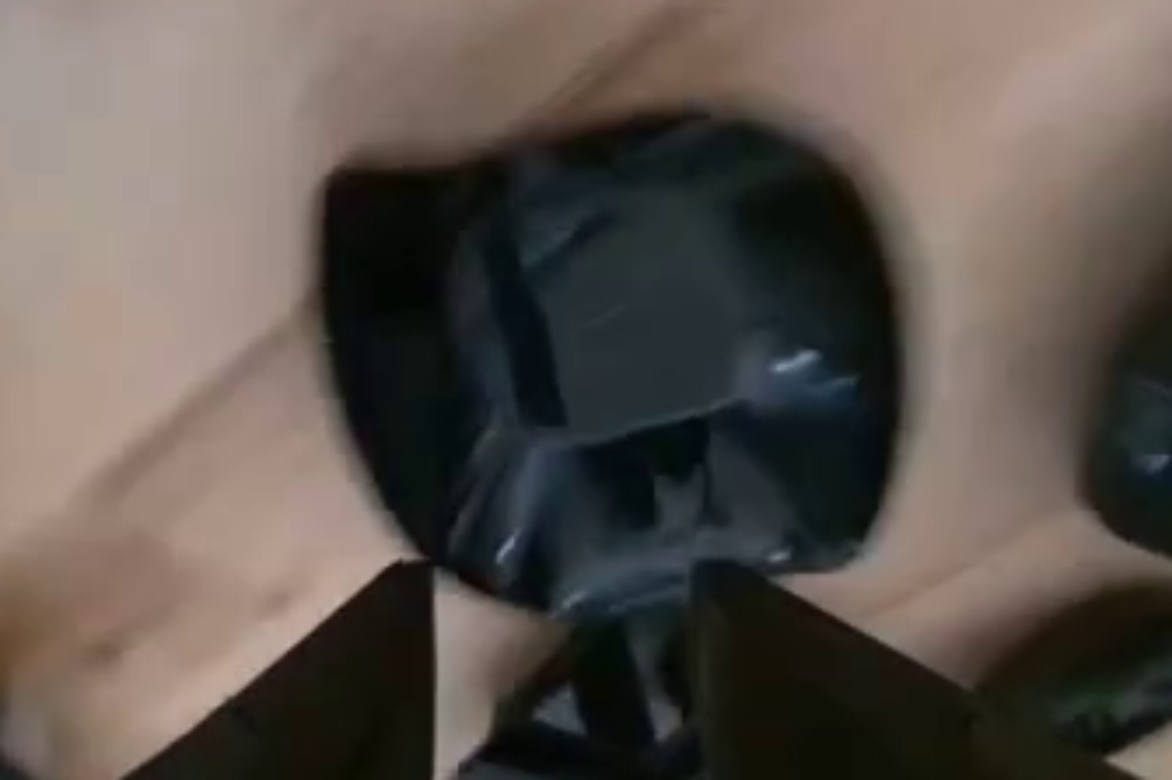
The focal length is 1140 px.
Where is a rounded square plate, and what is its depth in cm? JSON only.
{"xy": [617, 341], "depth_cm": 16.3}
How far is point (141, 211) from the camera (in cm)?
16.7
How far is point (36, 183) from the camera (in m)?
0.163
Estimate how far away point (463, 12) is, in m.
0.155
